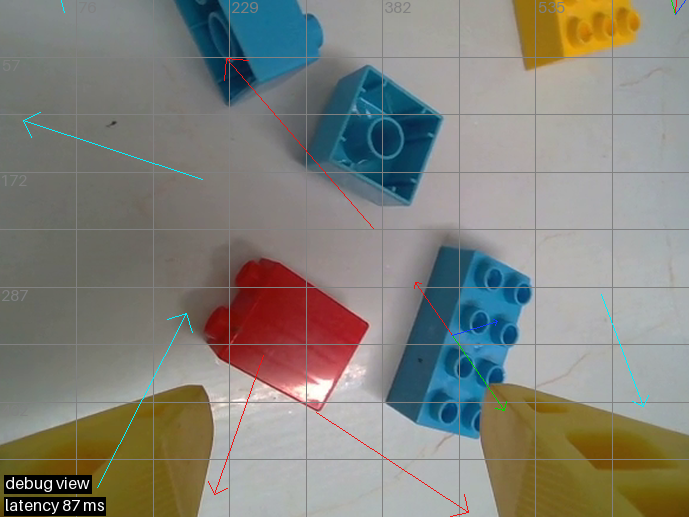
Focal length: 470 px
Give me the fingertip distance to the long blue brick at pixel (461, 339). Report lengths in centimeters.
8.2

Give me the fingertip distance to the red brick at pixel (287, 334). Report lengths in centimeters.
4.6

